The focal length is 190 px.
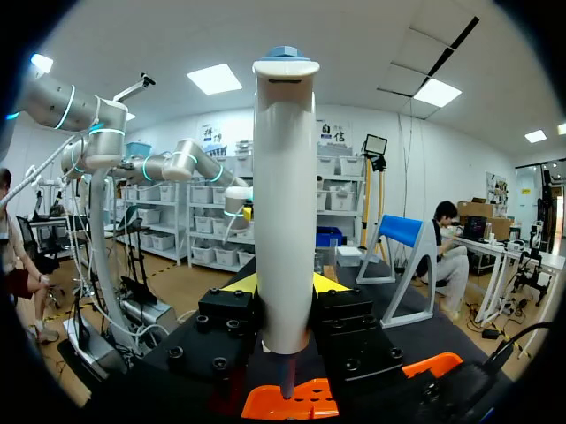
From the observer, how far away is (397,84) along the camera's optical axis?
1.715 m

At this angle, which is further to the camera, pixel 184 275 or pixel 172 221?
pixel 172 221

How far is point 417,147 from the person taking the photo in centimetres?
243.5

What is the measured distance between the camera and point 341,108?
259.4 centimetres

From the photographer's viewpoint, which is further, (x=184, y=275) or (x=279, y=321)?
(x=184, y=275)

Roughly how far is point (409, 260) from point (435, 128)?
3492mm

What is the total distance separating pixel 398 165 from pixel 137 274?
4.168 m

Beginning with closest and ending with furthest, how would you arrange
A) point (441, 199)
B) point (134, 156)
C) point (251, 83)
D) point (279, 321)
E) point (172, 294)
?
point (279, 321) → point (134, 156) → point (172, 294) → point (251, 83) → point (441, 199)

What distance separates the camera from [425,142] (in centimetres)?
240.6

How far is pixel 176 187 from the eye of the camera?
2402mm

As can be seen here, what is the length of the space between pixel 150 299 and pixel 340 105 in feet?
10.928

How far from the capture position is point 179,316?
4.157 feet

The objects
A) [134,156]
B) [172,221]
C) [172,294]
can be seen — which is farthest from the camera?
[172,221]

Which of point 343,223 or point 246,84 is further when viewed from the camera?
point 343,223

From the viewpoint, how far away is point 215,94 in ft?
7.716

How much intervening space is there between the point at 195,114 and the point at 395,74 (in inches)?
132.58

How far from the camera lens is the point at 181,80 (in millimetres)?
1829

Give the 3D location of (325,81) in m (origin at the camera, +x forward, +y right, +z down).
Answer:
(2.010, 0.499, -1.627)

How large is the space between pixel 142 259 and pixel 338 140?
293.6 centimetres

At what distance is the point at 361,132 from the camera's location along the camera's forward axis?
2.569m

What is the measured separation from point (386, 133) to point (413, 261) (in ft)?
9.307

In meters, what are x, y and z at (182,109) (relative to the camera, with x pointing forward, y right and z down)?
(2.664, -1.883, -1.760)

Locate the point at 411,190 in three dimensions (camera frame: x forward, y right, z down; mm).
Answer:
(2474, 1977, -251)
